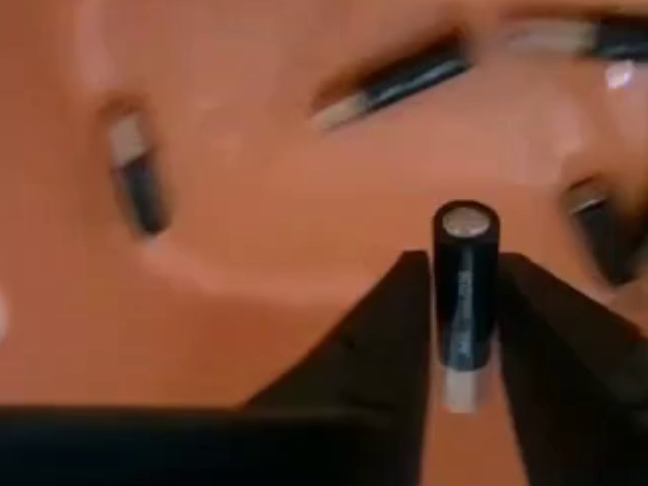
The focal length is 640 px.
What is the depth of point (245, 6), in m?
0.162
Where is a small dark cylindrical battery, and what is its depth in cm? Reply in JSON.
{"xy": [461, 279], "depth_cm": 9.6}
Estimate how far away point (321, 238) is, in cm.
20.4
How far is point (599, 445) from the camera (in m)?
0.063
